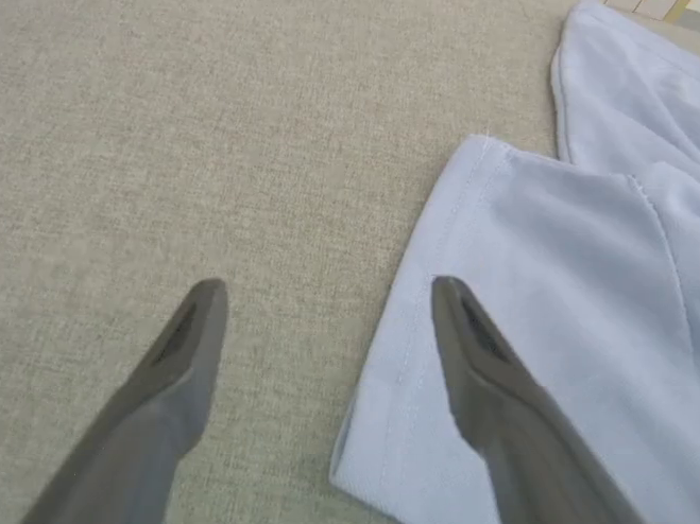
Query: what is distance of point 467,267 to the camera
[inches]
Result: roughly 7.6 in
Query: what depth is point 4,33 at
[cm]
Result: roughly 22.0 cm
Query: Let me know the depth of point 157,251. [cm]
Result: roughly 17.3 cm
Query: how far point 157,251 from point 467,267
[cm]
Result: roughly 11.1 cm
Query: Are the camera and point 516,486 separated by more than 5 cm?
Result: yes
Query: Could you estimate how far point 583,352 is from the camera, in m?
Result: roughly 0.176 m
